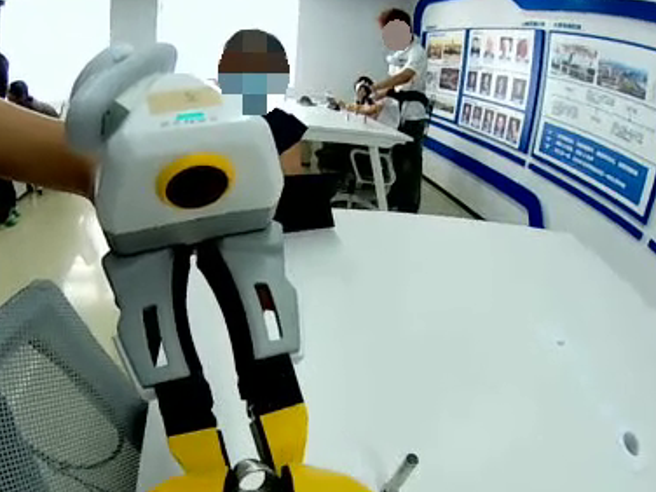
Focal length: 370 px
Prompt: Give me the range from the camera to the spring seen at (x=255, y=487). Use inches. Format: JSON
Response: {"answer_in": 4.0}

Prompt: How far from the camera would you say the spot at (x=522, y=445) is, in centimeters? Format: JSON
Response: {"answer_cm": 32.5}

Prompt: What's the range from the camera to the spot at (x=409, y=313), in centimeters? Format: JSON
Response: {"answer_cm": 52.1}

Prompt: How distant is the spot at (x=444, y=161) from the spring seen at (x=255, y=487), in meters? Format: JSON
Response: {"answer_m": 4.310}

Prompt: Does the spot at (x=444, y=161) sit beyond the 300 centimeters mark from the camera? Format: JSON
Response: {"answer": true}

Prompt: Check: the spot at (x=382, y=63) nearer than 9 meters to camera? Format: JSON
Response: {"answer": true}

